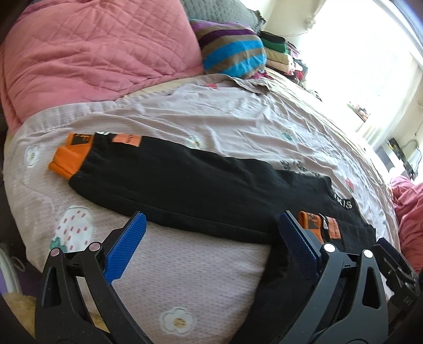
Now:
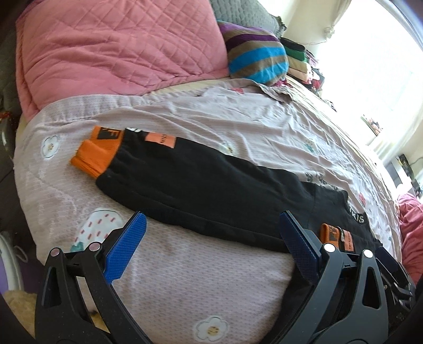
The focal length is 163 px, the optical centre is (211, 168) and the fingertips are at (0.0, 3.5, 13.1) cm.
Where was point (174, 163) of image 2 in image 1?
[138, 160]
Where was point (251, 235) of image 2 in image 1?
[213, 226]
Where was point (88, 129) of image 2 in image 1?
[64, 136]
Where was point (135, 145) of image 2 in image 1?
[103, 147]
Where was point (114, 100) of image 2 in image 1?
[87, 107]
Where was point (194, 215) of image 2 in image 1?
[154, 207]
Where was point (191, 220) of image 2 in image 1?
[152, 212]
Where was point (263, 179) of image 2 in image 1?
[230, 170]
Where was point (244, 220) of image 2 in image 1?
[206, 210]
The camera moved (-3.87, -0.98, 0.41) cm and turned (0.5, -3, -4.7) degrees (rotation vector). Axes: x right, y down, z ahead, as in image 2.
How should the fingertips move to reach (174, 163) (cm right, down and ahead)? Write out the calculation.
Match in image 1: (138, 160)
Lens distortion: too large to triangulate
Estimated depth ≈ 20.3 cm
Right of the camera = (x − centre x) × depth ÷ focal length = (174 − 211) × 20.3 ÷ 163 = -4.6 cm
Down from the camera = (y − centre y) × depth ÷ focal length = (163 − 168) × 20.3 ÷ 163 = -0.6 cm
Offset = (right, down, depth) − fingertips = (-4.6, -0.6, 20.3) − (0.0, 3.5, 13.1) = (-4.6, -4.1, 7.2) cm
Between the fingers? no
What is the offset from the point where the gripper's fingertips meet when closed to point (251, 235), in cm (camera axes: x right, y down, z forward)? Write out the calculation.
Match in image 1: (213, 226)
Lens distortion: too large to triangulate
Estimated depth ≈ 17.0 cm
Right of the camera ≈ 4.5 cm
Down from the camera ≈ 7.6 cm
Offset = (right, down, depth) − fingertips = (4.5, 7.6, 17.0) − (0.0, 3.5, 13.1) = (4.5, 4.1, 3.9) cm
Between the fingers? no
